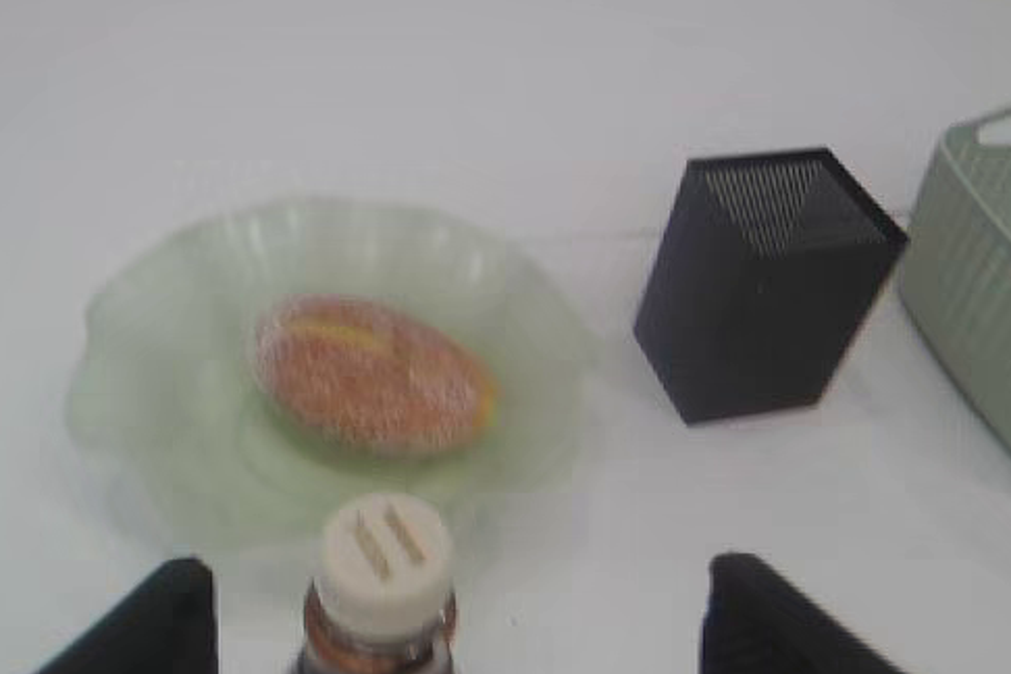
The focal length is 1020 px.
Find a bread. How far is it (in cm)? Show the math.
Pixel: (363, 373)
Endpoints: (259, 325), (482, 432)
Size in the image = √((482 - 259)² + (432 - 325)²) = 247 px
Actual size ≈ 10.8 cm
Distance from the camera = focal length × actual size / size in the image = 1020 × 10.8 / 247 = 44.6 cm
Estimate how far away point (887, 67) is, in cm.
75.3
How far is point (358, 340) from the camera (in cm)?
42.2
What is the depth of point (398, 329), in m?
0.425
